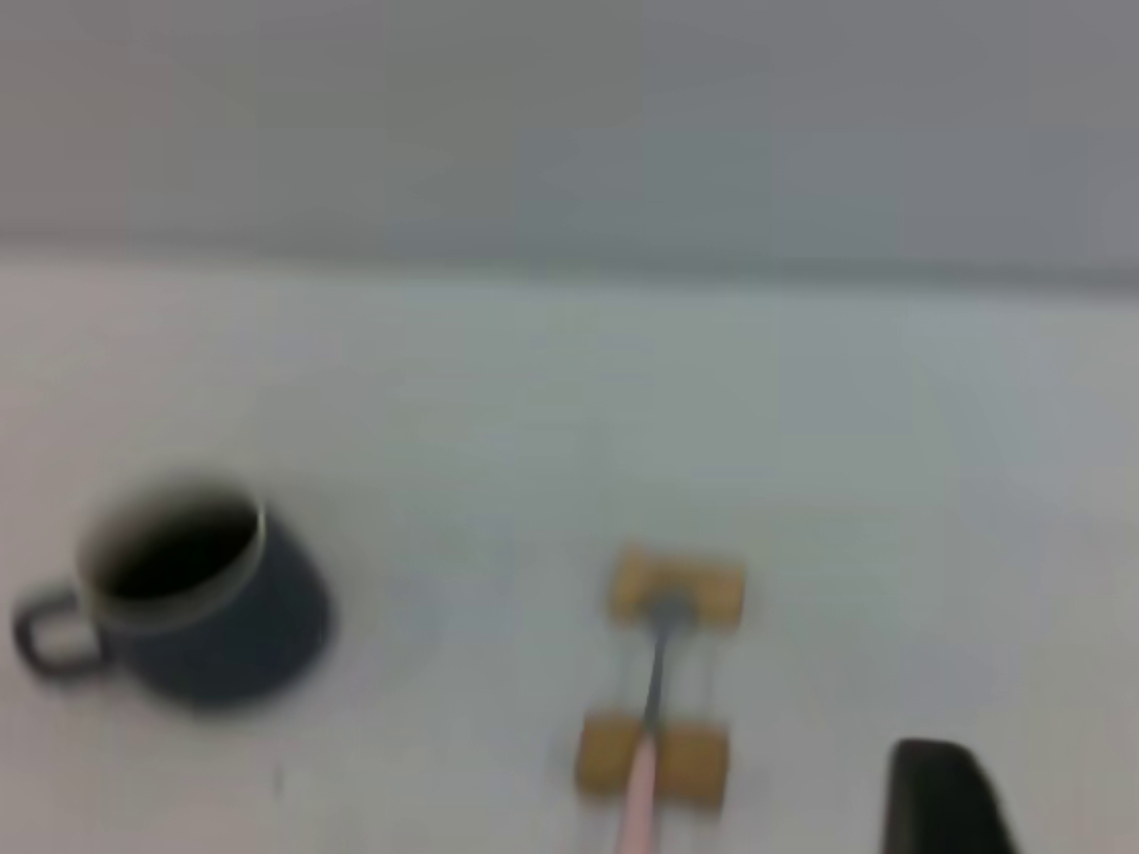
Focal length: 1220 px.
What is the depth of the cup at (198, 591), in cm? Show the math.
Actual span ≈ 10.7 cm
Endpoints: (76, 572), (329, 613)
Span in the image = √((329 - 76)² + (613 - 572)²) = 256 px
Depth = focal length × actual span / span in the image = 1220 × 10.7 / 256 = 51.0 cm
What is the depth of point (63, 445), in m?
0.631
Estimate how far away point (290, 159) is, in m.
0.695
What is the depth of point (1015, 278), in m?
0.704
